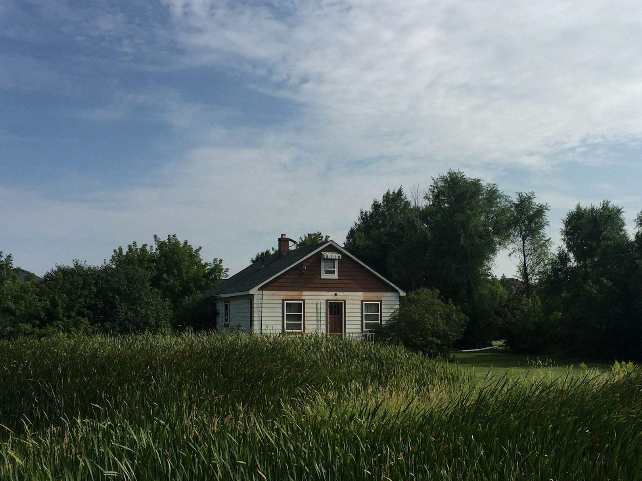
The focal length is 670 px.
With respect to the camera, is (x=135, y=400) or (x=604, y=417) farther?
(x=135, y=400)

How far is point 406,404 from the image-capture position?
741cm

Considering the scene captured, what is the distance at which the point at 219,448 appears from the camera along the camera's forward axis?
15.8 ft

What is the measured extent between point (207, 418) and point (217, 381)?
359 centimetres

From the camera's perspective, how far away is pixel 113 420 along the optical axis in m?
7.30

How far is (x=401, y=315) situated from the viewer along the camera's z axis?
25732 millimetres

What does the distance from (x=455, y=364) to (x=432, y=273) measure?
2508 cm

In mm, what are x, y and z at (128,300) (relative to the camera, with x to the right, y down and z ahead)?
(-7032, 2217, 25379)

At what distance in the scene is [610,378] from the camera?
8.26 metres

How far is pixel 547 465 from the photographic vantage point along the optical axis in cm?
421

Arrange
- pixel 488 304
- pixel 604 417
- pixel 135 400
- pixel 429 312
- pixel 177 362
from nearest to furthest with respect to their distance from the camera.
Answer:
pixel 604 417 → pixel 135 400 → pixel 177 362 → pixel 429 312 → pixel 488 304

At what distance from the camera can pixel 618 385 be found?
7795 mm

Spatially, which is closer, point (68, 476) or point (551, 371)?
point (68, 476)

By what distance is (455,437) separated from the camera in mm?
5089

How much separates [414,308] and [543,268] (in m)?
16.8

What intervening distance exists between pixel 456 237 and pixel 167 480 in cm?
3564

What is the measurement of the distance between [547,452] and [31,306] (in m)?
21.4

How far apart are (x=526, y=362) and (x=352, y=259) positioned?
12506mm

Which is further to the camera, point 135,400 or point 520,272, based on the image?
point 520,272

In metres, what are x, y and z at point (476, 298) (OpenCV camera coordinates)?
(9.12, 3.43, 38.60)

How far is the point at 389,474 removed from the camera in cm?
421

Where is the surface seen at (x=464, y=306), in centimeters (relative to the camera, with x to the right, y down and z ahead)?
(834, 384, 3828)

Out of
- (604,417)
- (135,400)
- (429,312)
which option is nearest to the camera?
(604,417)
